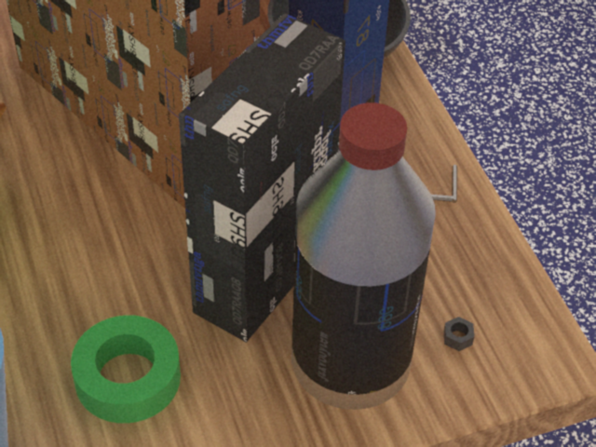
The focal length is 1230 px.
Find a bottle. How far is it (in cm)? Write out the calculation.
Pixel: (360, 264)
Endpoints: (295, 245), (427, 266)
Size in the image = sqrt((427 - 295)^2 + (266 - 245)^2) = 134 px
Real size: about 6.5 cm
Depth = focal length * real size / size in the image = 1230 * 6.5 / 134 = 59.7 cm
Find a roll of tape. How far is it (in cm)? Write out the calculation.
Pixel: (132, 394)
Endpoints: (119, 315), (132, 422)
Size in the image = sqrt((132 - 119)^2 + (422 - 315)^2) = 108 px
Real size: about 6.1 cm
Depth = focal length * real size / size in the image = 1230 * 6.1 / 108 = 69.5 cm
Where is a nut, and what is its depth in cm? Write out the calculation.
Pixel: (458, 327)
Endpoints: (457, 317), (460, 350)
Size in the image = sqrt((460 - 457)^2 + (350 - 317)^2) = 33 px
Real size: about 2.0 cm
Depth = focal length * real size / size in the image = 1230 * 2.0 / 33 = 74.5 cm
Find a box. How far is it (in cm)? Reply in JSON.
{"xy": [256, 169], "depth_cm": 59.8}
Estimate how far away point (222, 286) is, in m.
0.668
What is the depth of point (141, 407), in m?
0.649
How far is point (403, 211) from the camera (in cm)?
56.8
